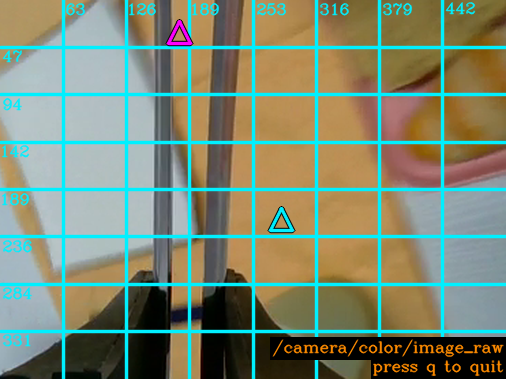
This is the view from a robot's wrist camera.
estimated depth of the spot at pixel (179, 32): 420 mm
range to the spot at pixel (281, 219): 416 mm
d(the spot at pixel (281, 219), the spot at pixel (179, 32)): 166 mm
